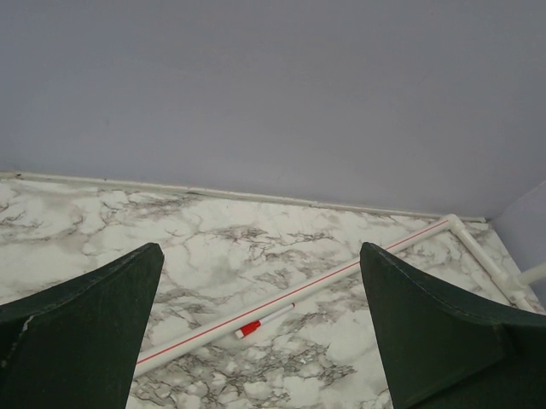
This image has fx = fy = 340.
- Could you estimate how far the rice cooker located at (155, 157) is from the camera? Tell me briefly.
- I'd need a view that shows the rice cooker, and this one doesn't.
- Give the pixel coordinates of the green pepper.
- I don't see a green pepper.
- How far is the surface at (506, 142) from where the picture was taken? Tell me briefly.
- The surface at (506, 142) lies at roughly 66.7 cm from the camera.
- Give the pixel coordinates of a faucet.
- I don't see the faucet anywhere in the frame.
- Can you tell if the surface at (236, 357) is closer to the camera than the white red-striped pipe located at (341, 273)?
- Yep.
